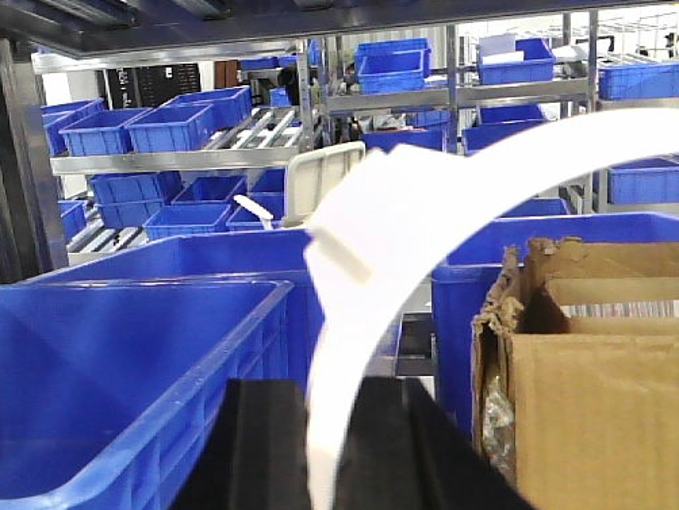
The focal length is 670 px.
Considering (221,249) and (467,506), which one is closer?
(467,506)

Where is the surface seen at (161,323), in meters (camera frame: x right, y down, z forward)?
(-0.166, 0.065, 0.616)

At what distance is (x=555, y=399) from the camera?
0.978 ft

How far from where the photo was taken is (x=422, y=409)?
0.337 ft

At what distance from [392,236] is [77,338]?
1.935 feet

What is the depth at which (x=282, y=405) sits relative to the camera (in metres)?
0.103

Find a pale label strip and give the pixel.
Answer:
[626, 310]

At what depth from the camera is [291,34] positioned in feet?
2.932

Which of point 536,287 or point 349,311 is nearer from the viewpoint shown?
point 349,311

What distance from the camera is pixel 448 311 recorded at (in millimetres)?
643

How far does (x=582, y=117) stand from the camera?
101 mm

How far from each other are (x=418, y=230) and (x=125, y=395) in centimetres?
58.8

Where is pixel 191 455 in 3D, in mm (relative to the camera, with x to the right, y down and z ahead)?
(-77, 104, 346)

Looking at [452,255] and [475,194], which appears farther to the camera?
[452,255]

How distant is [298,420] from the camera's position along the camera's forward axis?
101mm

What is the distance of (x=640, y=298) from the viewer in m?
0.481

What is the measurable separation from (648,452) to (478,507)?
24.9 cm

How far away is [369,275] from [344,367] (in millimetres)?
15

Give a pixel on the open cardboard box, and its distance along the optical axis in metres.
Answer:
[626, 456], 0.294 metres
